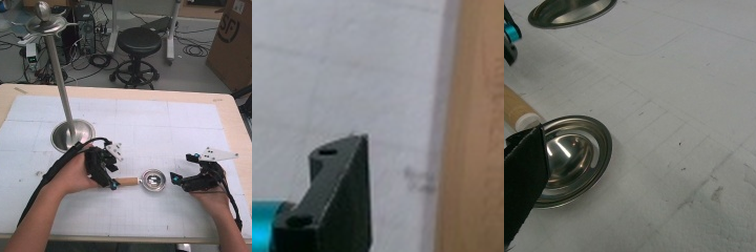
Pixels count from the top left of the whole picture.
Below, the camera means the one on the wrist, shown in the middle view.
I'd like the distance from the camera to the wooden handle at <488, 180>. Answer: approx. 118 mm
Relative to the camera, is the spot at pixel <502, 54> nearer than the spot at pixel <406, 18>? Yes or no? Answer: yes
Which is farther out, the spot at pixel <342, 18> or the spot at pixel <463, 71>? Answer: the spot at pixel <342, 18>
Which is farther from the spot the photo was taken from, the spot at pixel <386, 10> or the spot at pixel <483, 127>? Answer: the spot at pixel <386, 10>
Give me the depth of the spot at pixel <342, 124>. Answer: approx. 140 mm
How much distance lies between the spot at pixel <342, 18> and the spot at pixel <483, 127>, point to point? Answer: approx. 52 mm
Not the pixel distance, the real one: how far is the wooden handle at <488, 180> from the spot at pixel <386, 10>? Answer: approx. 58 mm
